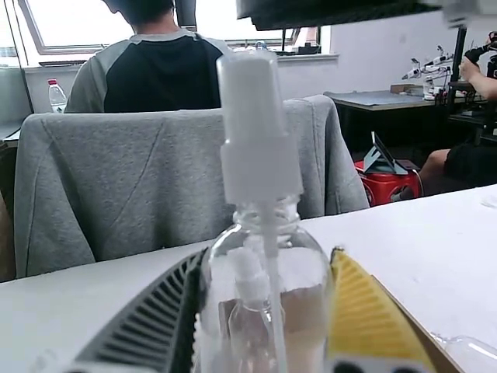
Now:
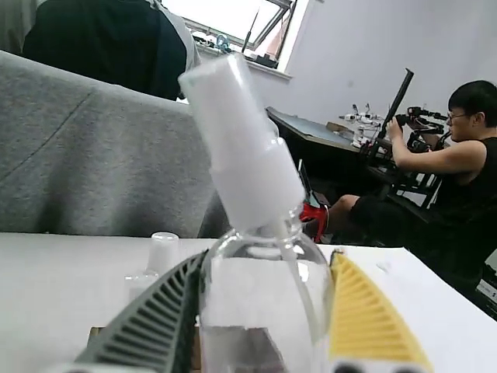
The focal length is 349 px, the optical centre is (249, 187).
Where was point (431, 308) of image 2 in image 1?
out of view
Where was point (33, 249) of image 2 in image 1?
[156, 264]
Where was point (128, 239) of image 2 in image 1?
hidden
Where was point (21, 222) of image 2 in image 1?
[142, 246]
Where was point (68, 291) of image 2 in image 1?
hidden
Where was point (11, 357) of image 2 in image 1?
hidden
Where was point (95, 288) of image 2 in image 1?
hidden
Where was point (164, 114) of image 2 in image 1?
hidden
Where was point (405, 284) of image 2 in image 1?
out of view
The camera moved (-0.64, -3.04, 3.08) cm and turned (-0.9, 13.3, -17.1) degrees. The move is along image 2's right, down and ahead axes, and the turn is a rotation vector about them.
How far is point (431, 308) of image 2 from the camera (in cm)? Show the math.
In image 1: out of view, so can't triangulate
Depth: about 57.4 cm
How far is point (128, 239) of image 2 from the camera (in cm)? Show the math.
In image 1: hidden, so can't triangulate
Depth: about 48.9 cm
